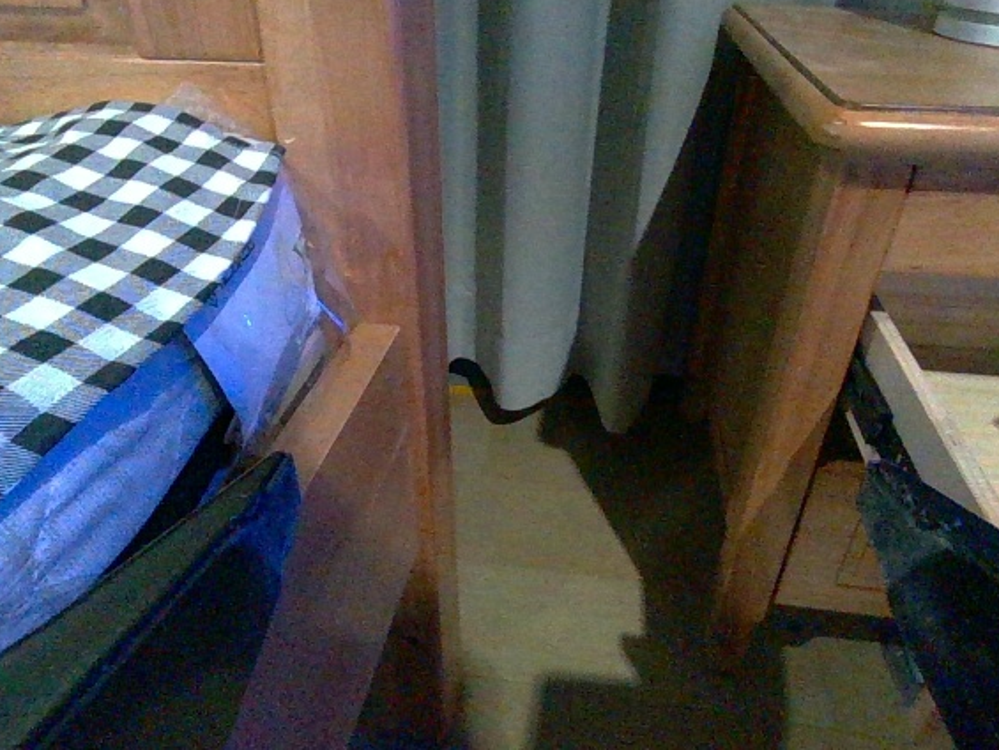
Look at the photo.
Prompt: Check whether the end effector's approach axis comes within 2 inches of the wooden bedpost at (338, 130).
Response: no

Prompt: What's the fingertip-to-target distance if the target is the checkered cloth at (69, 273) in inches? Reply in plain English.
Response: Distance from the fingertips to the checkered cloth at (69, 273): 7.0 inches.

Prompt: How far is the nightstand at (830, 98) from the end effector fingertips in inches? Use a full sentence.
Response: The straight-line distance between the gripper tips and the nightstand at (830, 98) is 13.3 inches.

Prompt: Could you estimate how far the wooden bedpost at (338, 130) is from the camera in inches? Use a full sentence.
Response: The camera depth at the wooden bedpost at (338, 130) is 11.6 inches.

